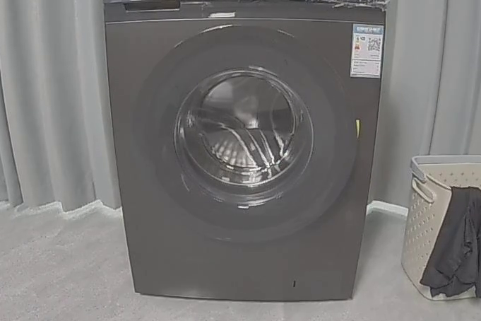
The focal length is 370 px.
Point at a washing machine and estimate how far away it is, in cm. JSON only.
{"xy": [245, 68], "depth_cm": 73.9}
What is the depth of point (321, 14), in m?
0.701
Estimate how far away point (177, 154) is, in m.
0.800
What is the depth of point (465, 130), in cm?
130.1
